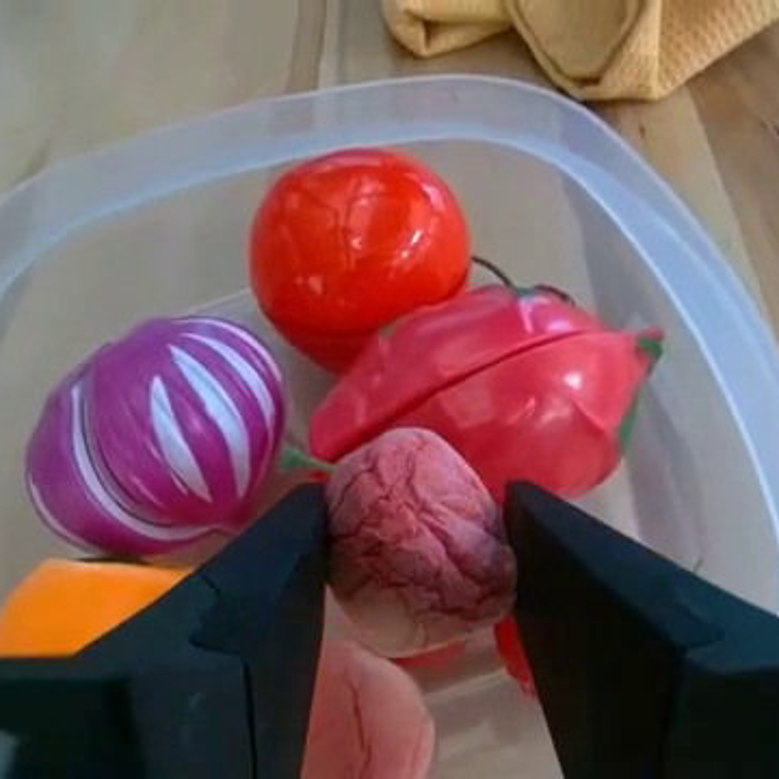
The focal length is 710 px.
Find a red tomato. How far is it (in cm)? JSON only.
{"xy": [360, 234], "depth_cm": 15.1}
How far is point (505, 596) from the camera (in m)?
0.094
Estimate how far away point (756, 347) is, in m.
0.184
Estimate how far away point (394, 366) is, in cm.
13.4
